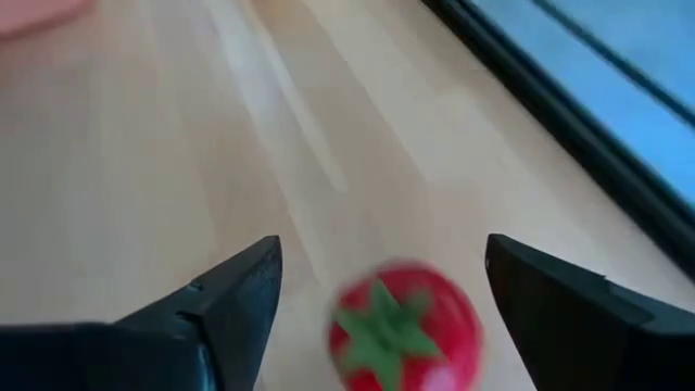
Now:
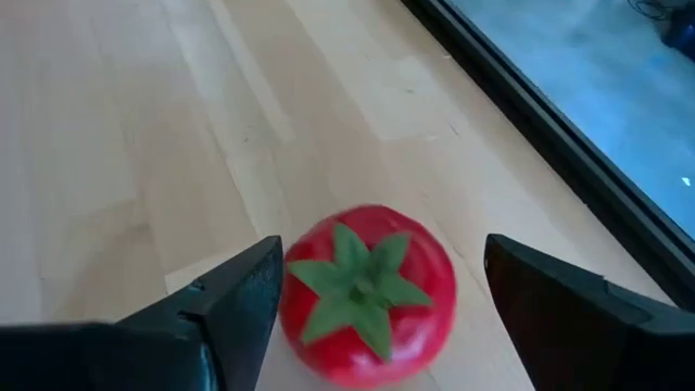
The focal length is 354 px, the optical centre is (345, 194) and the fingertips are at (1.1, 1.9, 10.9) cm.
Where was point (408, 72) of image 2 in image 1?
[454, 105]
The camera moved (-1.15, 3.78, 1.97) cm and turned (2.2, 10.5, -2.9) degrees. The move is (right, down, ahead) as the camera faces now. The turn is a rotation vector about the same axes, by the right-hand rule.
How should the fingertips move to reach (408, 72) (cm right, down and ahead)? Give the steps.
Match in image 1: (454, 105)
Lens distortion: small
Corrected for the turn = (454, 105) rotated by (-2.2, -10.5, 2.9) degrees = (389, 126)
Shift in y = 126 - 72 = 54 px
Pixels from centre = 126 - 194 = -68 px
Depth = (focal length * move down - pixels from centre * move ahead) / shift = (354 * 3.78 - (-68) * 1.97) / 54 = (1338.12 - (-133.96)) / 54 = 1472.08 / 54 = 27.3 cm
Right of the camera = (x - centre x) * depth / focal length = (408 - 345) * 27.3 / 354 = 4.9 cm
Down from the camera = (y - centre y) * depth / focal length = (72 - 194) * 27.3 / 354 = -9.4 cm
Offset = (right, down, depth) - fingertips = (4.9, -9.4, 27.3) - (1.1, 1.9, 10.9) = (3.8, -11.3, 16.4) cm
Is that point where the fingertips would close? no
